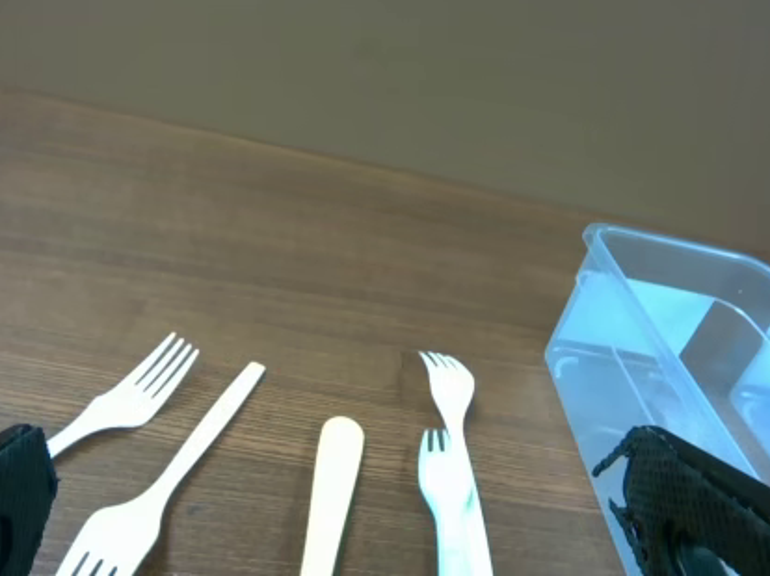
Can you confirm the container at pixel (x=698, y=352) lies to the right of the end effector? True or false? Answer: true
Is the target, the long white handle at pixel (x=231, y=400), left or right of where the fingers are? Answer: left
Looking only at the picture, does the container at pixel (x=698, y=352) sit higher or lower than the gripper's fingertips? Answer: higher
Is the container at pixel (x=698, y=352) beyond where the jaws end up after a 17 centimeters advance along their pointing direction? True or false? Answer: true
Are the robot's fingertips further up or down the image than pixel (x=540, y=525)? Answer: up
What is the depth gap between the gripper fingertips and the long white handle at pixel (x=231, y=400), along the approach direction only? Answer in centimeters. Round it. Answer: 18 centimeters
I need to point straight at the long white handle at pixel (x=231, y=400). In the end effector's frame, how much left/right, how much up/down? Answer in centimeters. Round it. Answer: 6 centimeters to the left, 14 centimeters down
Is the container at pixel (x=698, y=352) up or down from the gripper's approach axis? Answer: down
